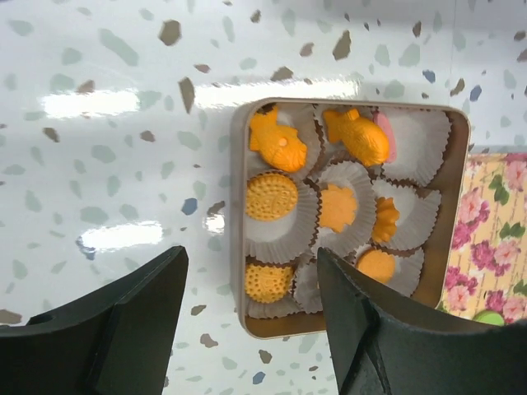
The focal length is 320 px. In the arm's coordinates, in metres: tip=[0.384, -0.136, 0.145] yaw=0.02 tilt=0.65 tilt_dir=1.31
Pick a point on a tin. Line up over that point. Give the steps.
Tin: pixel (240, 206)
Going straight down, the gripper lands at: (224, 195)
Offset right in the picture ≈ 0.006 m
Offset up in the picture ≈ 0.002 m
Picture right, in the arm's axes = (cos(yaw), sin(yaw)) = (cos(0.02), sin(0.02)) = (1.000, 0.020)
Picture up, in the arm's axes = (-sin(yaw), cos(yaw)) = (-0.020, 1.000)
Move = offset right · picture right + offset up · picture up = 0.006 · (1.000, 0.020) + 0.002 · (-0.020, 1.000) = (0.006, 0.002) m
New position = tip + move = (0.384, -0.136) + (0.006, 0.002) = (0.390, -0.134) m
Distance to move = √(0.006² + 0.002²) = 0.006 m
Lined up before the move (within 0.02 m)? 0.006 < 0.02, so yes
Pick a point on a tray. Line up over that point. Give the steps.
Tray: pixel (454, 197)
Going straight down, the gripper lands at: (224, 195)
Offset right in the picture ≈ 0.186 m
Offset up in the picture ≈ 0.001 m
Picture right, in the arm's axes = (cos(yaw), sin(yaw)) = (cos(0.02), sin(0.02)) = (1.000, 0.020)
Picture up, in the arm's axes = (-sin(yaw), cos(yaw)) = (-0.020, 1.000)
Move = offset right · picture right + offset up · picture up = 0.186 · (1.000, 0.020) + 0.001 · (-0.020, 1.000) = (0.186, 0.005) m
New position = tip + move = (0.384, -0.136) + (0.186, 0.005) = (0.570, -0.131) m
Distance to move = √(0.186² + 0.005²) = 0.186 m
Lined up before the move (within 0.02 m)? 0.186 ≥ 0.02, so no
